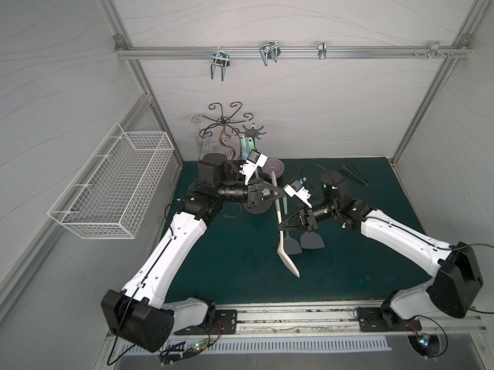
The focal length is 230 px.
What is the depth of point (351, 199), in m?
0.634
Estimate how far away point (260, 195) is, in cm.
58.3
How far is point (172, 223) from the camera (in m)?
0.481
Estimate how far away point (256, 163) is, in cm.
58.2
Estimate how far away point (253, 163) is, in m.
0.589
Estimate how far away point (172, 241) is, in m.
0.455
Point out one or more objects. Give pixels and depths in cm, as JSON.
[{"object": "bronze swirl mug tree", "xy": [229, 139], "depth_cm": 101.7}, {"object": "black tongs", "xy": [361, 178], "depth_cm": 115.9}, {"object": "clear wine glass", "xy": [204, 143], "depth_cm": 100.2}, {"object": "grey utensil rack stand", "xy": [252, 132], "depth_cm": 76.6}]
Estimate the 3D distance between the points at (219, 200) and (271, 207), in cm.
51.7
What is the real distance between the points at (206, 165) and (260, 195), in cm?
15.4
